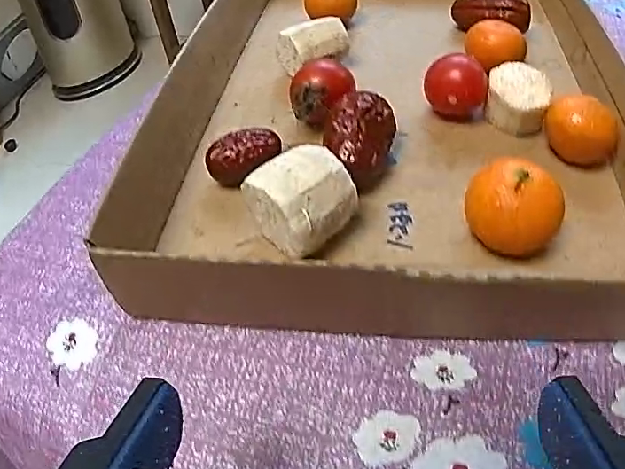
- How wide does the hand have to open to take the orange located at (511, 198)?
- approximately 3.5 cm
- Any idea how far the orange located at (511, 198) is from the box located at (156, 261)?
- approximately 11.5 cm
